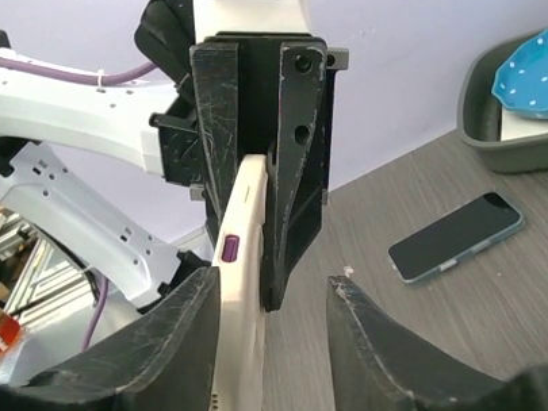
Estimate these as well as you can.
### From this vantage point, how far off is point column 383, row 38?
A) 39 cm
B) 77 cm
B) 77 cm

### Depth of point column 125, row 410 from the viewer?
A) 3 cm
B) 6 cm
B) 6 cm

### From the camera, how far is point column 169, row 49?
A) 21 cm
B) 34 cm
B) 34 cm

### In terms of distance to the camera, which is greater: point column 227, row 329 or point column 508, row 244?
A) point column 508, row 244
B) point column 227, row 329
A) point column 508, row 244

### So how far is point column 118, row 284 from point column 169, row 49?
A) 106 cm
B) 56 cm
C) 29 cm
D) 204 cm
C) 29 cm

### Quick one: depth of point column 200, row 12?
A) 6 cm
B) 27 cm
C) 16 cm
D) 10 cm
B) 27 cm

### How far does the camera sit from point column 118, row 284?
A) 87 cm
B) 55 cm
B) 55 cm

